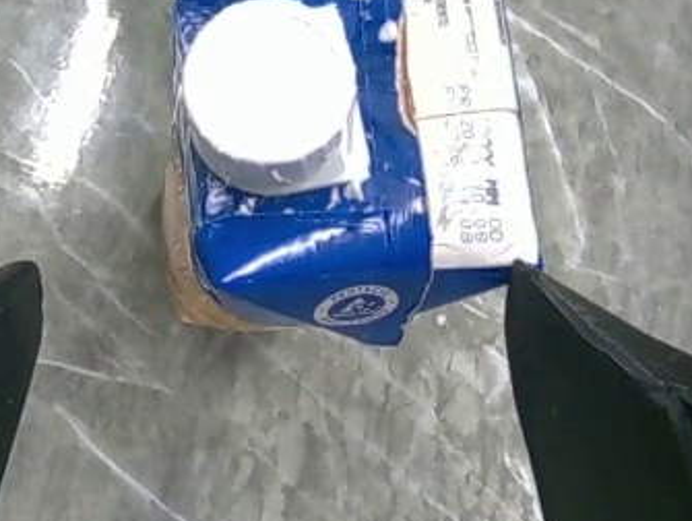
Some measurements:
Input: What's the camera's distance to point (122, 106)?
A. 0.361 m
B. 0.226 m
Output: A. 0.361 m
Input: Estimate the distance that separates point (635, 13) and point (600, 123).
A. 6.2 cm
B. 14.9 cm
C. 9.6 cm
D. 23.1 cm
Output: A. 6.2 cm
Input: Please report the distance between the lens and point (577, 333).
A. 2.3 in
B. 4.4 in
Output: B. 4.4 in
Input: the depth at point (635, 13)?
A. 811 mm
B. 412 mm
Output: B. 412 mm
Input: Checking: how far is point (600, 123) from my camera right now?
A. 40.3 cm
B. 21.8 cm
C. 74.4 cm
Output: A. 40.3 cm
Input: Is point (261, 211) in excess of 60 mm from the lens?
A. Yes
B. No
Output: A. Yes
